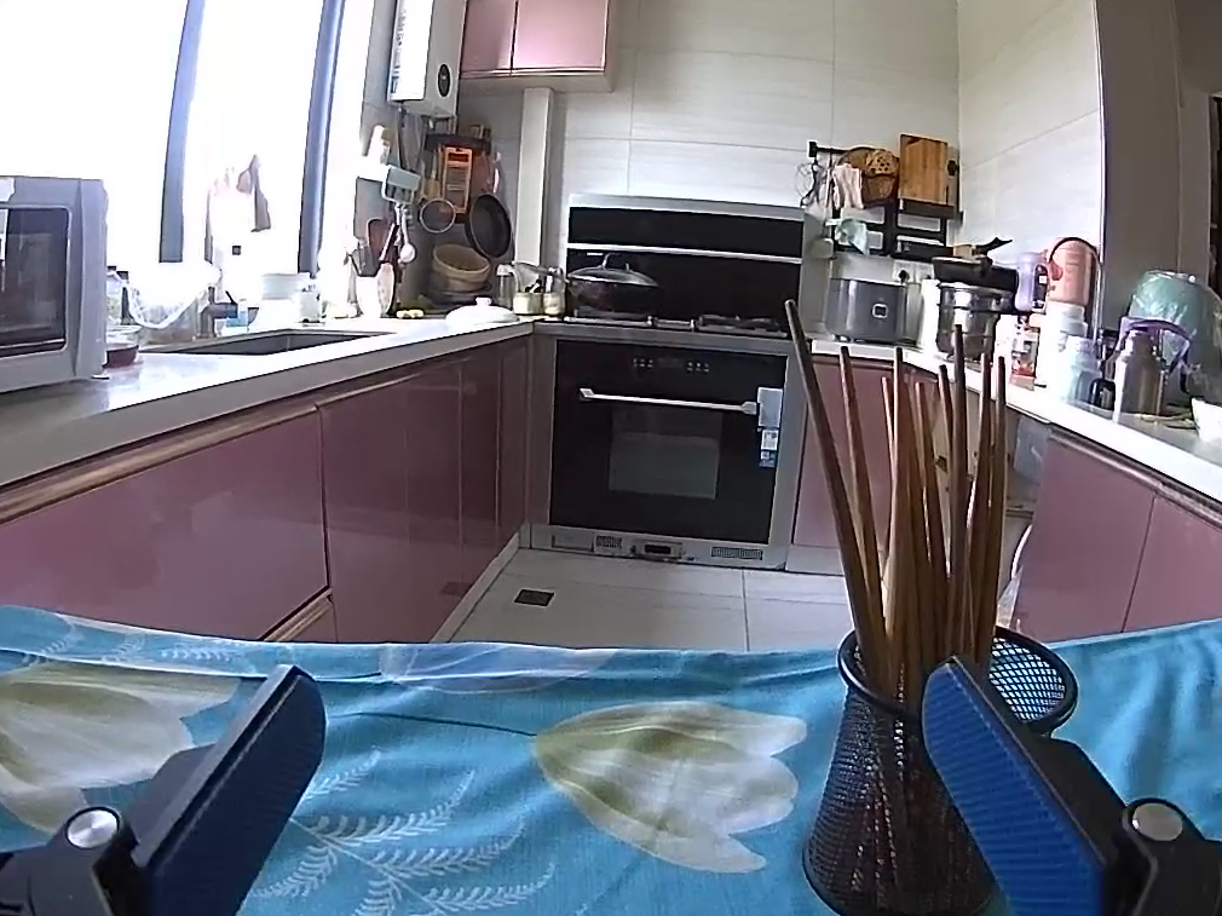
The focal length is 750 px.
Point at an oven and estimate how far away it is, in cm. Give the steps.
Pixel: (678, 437)
Edges: (552, 433), (798, 456)
Size in the image = sqrt((798 - 552)**2 + (456 - 433)**2) = 247 px
Actual size ~ 82.8 cm
Distance from the camera = focal length * actual size / size in the image = 750 * 82.8 / 247 = 251.4 cm
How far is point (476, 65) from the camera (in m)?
2.549
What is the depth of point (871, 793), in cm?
22.7
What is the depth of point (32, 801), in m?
0.220
